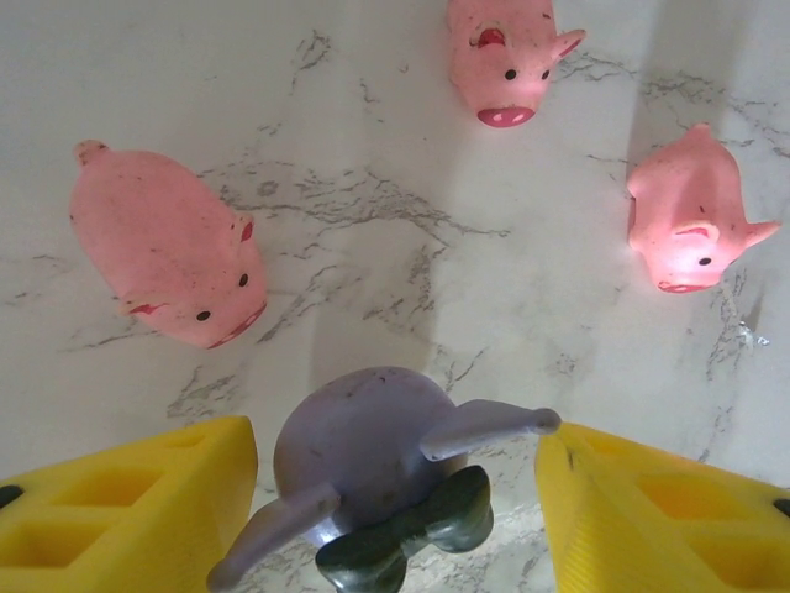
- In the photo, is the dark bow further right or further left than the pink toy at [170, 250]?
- right
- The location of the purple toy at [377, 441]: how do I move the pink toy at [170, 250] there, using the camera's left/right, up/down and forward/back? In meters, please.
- right by 0.043 m, down by 0.034 m and back by 0.019 m
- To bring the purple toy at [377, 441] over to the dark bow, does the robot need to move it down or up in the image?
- down
